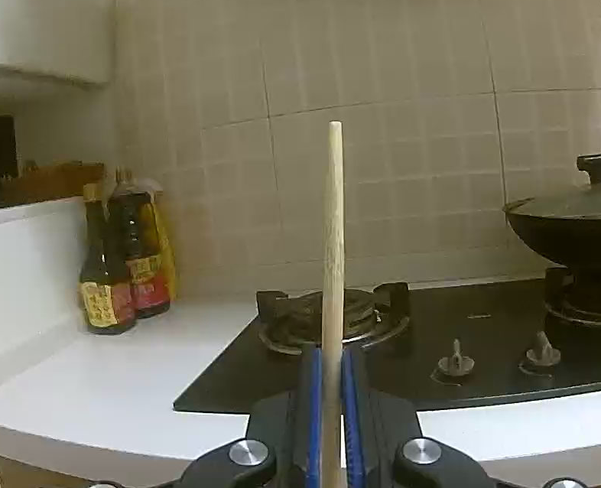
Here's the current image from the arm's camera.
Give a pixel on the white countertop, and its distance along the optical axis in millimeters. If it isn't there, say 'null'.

(105,385), 572mm

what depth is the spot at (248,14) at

889mm

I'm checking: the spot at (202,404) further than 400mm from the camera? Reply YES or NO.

YES

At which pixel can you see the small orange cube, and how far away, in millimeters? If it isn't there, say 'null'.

null

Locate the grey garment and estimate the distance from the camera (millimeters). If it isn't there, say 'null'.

null

